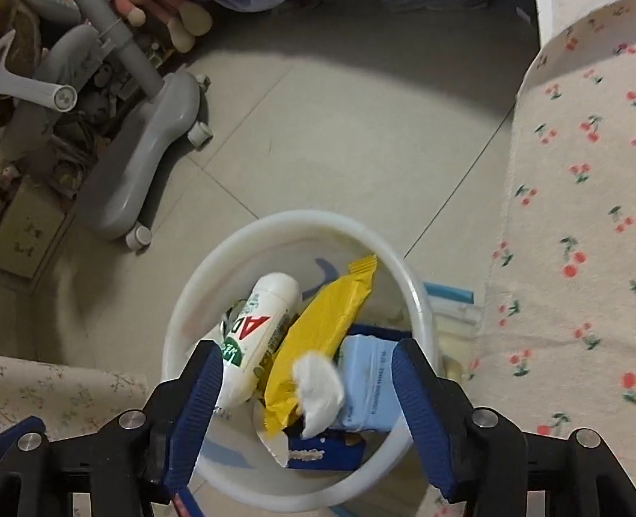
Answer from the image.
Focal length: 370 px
More than 34 centimetres between the camera and pixel <294, 94>? Yes or no? Yes
What is the distance between the camera and the yellow wrapper at <324, 324>, in centimetres? 20.9 centimetres
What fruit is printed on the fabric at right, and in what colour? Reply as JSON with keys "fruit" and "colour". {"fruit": "cherry", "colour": "red"}
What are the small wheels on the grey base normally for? Rolling it across the floor
Let me check the distance from the point at <233, 353> to the yellow wrapper at <324, 324>. (Unit: centimetres) 7.5 centimetres
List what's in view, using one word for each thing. bin, wrapper, bottle, tissue, packet, fabric, floor, casters, gripper
What distance is pixel <581, 395> from the camera at, in centimetres? 11.6 centimetres
